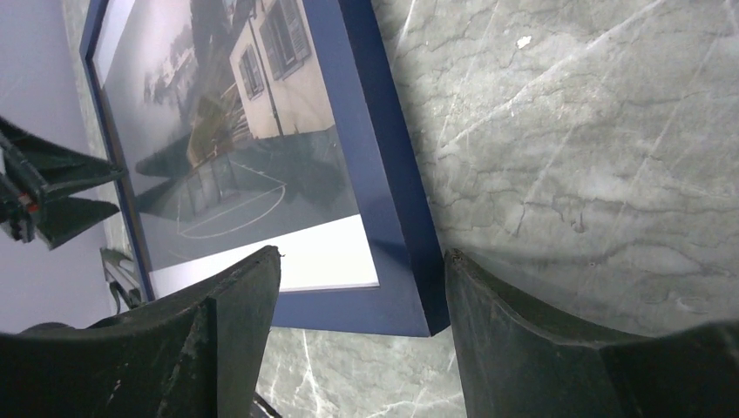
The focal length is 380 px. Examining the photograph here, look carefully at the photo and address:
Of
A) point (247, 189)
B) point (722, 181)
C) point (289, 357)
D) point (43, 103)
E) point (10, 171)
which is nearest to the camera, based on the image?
point (722, 181)

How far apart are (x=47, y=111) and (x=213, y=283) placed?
2.296 ft

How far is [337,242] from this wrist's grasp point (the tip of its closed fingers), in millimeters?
40

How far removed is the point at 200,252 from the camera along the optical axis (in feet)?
1.03

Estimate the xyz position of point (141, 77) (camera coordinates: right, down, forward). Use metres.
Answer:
(-0.214, -0.119, 0.341)

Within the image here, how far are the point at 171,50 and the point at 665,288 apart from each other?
334 millimetres

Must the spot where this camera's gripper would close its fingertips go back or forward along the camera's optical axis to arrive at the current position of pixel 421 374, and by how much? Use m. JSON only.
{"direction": "forward", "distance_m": 0.028}

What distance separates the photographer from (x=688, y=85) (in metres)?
0.09

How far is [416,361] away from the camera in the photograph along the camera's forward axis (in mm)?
178

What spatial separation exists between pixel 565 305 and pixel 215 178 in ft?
0.78

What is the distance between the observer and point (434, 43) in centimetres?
14.1

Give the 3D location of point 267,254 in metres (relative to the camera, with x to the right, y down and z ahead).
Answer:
(-0.038, 0.017, 0.132)

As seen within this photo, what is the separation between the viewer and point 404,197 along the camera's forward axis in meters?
0.15

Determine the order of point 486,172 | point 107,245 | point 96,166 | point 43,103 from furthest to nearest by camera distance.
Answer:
point 107,245, point 43,103, point 96,166, point 486,172

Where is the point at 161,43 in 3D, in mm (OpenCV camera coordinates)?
(-171, -130, 299)

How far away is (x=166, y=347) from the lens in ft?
0.23

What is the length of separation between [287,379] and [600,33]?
27.5 centimetres

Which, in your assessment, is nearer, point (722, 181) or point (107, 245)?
point (722, 181)

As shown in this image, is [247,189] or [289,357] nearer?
[247,189]

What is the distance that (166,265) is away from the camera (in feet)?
1.23

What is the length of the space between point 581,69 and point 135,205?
451 millimetres

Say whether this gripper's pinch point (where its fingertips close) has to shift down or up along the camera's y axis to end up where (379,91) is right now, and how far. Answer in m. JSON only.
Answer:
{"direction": "up", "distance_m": 0.065}

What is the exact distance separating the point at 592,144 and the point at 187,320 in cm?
11.6

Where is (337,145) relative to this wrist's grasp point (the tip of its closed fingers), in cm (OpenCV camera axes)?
(-1.2, -4.7, 2.7)

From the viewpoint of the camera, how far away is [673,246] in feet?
0.33

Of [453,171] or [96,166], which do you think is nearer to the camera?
[453,171]

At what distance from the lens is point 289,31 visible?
0.18 meters
